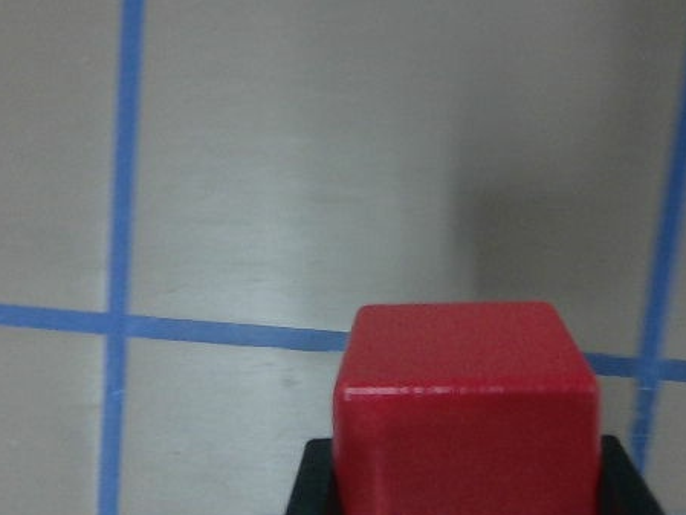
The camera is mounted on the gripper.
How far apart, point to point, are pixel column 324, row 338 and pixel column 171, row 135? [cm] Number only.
11.1
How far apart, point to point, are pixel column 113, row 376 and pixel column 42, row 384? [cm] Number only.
3.4
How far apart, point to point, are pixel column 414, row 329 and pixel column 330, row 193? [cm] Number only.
15.6
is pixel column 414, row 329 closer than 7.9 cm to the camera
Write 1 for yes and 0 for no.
0
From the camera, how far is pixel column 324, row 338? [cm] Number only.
31.9
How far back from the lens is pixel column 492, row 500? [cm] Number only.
13.6
